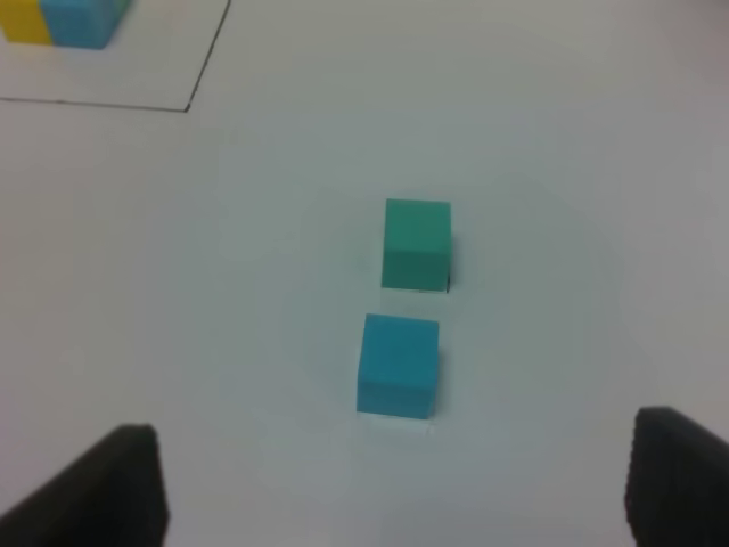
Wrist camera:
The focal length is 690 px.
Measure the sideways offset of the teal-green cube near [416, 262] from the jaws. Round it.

right by 4 centimetres

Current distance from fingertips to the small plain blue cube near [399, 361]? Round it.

24 centimetres

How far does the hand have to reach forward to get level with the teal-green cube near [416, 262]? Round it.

28 centimetres

